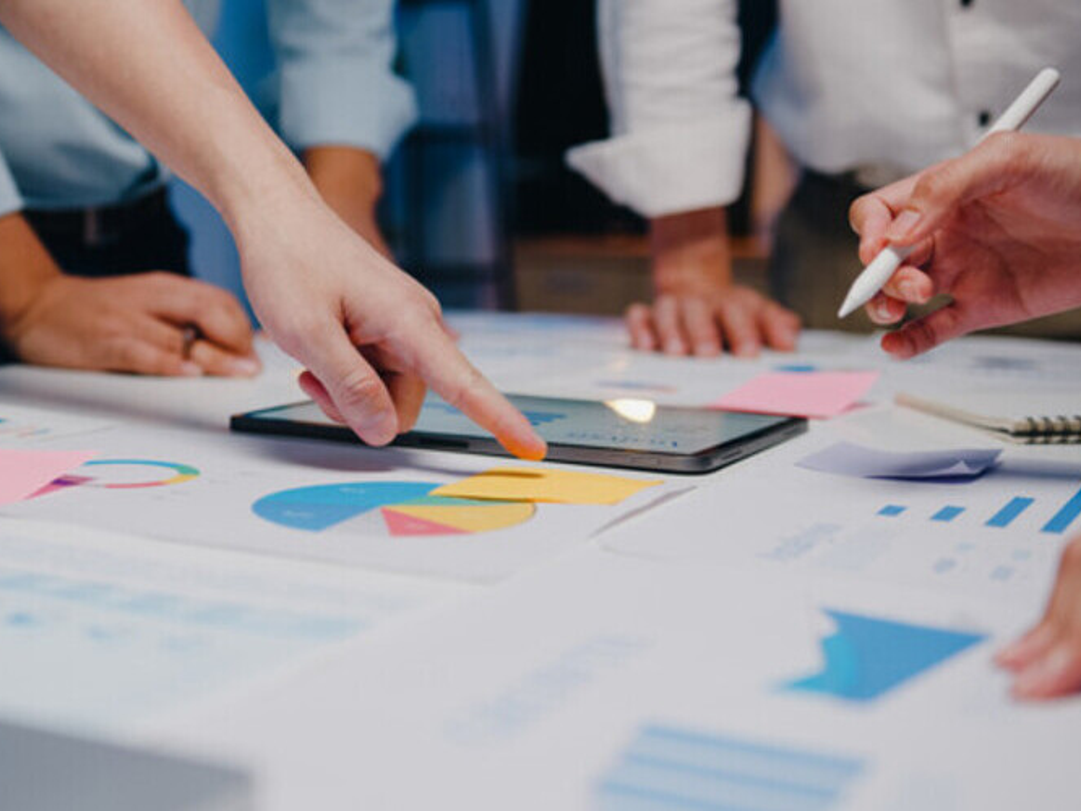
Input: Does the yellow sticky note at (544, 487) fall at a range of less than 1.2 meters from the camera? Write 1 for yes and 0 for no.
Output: 1
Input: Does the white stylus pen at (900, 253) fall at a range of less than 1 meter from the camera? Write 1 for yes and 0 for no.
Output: 1
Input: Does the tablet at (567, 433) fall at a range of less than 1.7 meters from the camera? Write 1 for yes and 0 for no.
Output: 1
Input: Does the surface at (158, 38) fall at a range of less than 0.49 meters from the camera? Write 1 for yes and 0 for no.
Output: 0
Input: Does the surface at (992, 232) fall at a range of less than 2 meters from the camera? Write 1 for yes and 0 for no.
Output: 1
